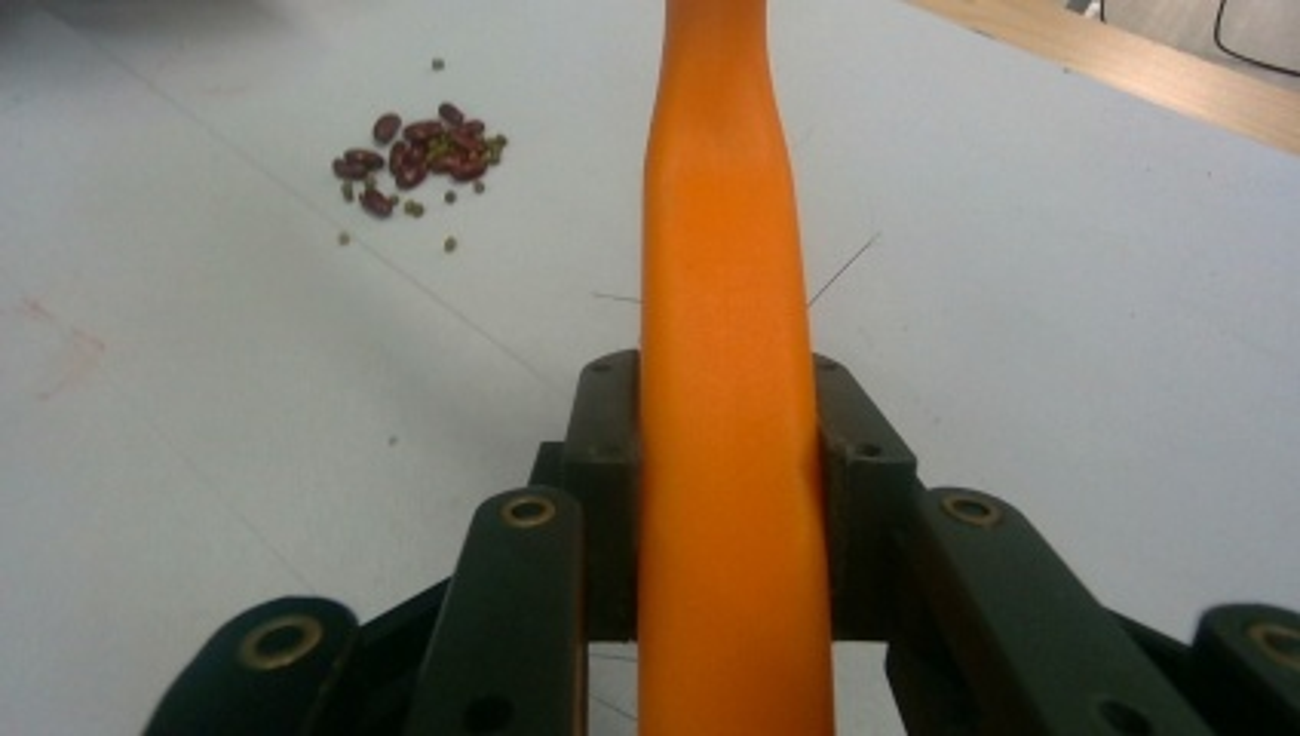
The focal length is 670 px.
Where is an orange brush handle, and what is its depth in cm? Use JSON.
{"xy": [734, 627], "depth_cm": 7.5}
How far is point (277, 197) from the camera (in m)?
0.262
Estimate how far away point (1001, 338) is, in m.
0.237
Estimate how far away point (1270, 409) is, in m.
0.225
